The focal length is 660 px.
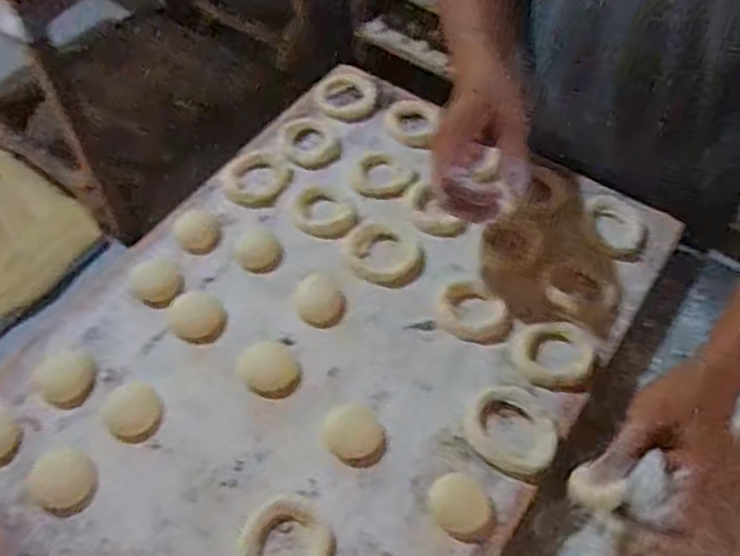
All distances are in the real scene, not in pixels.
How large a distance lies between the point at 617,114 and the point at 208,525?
52.8 centimetres

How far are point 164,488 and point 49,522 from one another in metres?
0.09

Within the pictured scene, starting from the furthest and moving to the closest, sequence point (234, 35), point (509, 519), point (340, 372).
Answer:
point (234, 35) → point (340, 372) → point (509, 519)

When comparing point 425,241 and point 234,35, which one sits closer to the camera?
point 425,241

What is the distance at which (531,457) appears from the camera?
0.52 metres

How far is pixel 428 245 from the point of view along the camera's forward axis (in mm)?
640

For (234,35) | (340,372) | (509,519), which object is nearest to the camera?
(509,519)

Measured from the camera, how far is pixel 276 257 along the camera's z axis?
63.2cm

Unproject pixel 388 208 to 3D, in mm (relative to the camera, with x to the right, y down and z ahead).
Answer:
(19, -69, 663)

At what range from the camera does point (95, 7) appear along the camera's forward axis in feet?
5.13

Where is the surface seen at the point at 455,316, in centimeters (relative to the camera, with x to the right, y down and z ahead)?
(7.8, 3.5, 60.0)

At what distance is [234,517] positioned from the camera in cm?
49.8

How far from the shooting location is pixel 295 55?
2.05 m

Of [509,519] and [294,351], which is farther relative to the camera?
[294,351]

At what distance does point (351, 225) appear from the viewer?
652 mm

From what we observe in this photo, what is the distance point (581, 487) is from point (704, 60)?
0.40 m

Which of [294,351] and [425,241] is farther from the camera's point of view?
[425,241]

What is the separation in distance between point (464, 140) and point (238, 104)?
5.168 ft

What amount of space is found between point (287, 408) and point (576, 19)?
17.83 inches

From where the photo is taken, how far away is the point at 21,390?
0.55 metres

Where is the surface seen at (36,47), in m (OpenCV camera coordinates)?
(-0.726, -0.503, 1.440)

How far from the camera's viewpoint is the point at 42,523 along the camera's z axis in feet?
1.63

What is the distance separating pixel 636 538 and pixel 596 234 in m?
0.28
